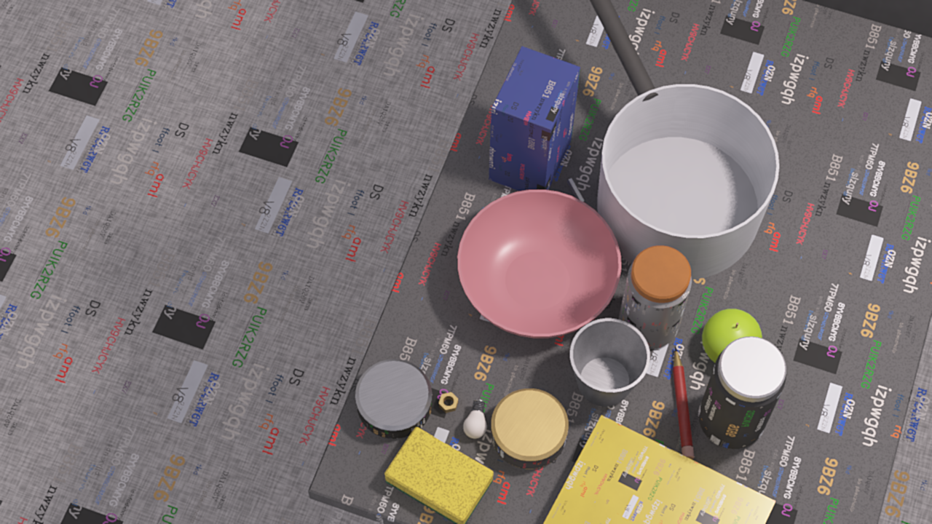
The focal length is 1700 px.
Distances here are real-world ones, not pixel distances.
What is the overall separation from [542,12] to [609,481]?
25.06 inches

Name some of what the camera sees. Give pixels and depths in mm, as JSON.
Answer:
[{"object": "sponge", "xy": [439, 477], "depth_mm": 1847}, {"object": "cup", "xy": [609, 360], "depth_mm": 1934}]

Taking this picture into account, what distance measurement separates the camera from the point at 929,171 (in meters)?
2.05

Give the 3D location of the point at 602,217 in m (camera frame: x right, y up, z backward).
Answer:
(0.160, 0.052, -1.991)

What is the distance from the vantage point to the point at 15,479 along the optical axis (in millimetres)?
2704

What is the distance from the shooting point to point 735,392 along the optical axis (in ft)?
5.77

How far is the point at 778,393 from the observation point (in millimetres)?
1776

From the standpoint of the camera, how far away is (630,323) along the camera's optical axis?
190.5 cm

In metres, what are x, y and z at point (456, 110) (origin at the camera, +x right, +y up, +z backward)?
(-0.016, 0.267, -3.010)

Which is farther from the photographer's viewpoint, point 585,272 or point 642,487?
point 585,272

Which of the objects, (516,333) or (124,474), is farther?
(124,474)

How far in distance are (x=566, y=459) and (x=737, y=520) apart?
199 millimetres

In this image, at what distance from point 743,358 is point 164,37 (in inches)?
64.05

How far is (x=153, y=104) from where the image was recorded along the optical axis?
3.01m

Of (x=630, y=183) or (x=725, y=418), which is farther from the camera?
(x=630, y=183)

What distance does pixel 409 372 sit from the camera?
6.209ft

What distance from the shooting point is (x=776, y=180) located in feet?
6.27

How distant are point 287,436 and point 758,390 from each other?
115.5 centimetres
